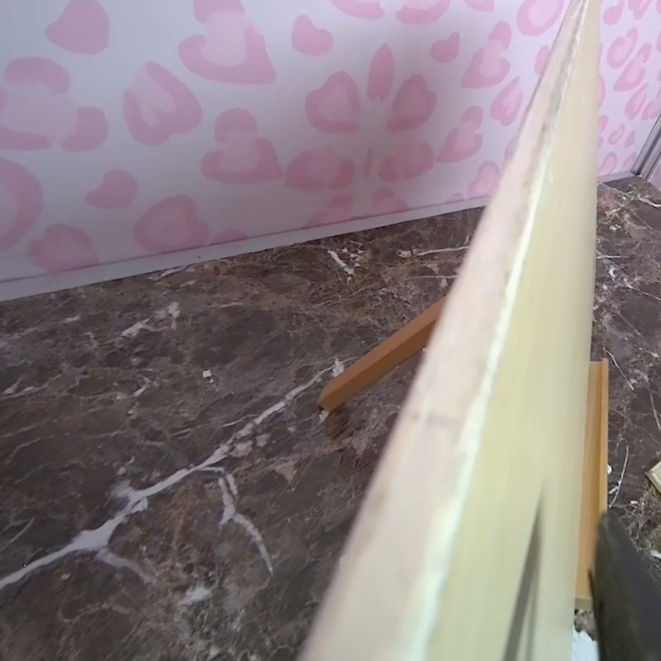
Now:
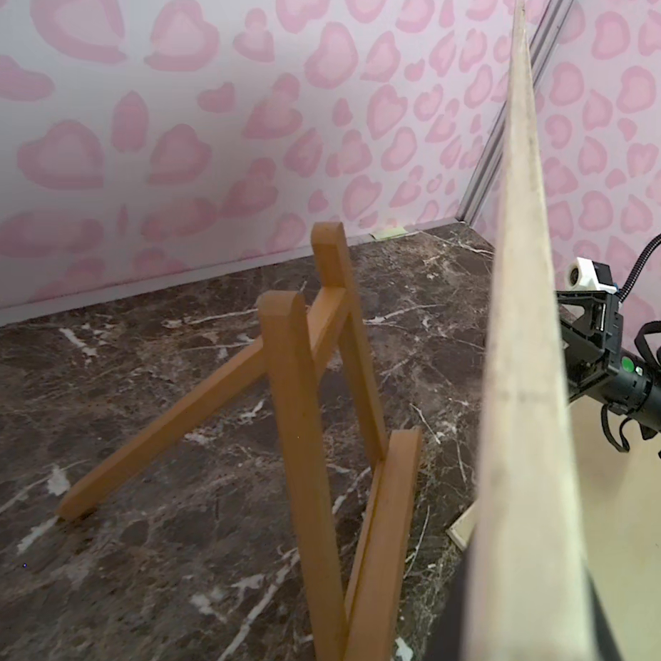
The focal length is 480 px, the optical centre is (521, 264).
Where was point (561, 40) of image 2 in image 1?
out of view
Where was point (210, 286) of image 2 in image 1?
[429, 223]
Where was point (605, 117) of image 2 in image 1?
out of view
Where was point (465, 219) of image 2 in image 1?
[642, 173]
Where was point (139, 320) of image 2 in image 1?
[380, 248]
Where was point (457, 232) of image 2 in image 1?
[635, 185]
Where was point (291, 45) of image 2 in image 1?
out of view
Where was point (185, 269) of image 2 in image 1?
[408, 208]
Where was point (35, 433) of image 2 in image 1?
[320, 331]
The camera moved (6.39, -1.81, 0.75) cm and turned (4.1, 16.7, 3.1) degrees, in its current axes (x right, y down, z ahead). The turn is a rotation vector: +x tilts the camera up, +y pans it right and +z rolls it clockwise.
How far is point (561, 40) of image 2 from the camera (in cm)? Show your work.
In image 1: out of view, so can't triangulate
Depth ≈ 86.7 cm
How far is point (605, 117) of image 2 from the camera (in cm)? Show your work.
In image 1: out of view, so can't triangulate
Depth ≈ 85.5 cm
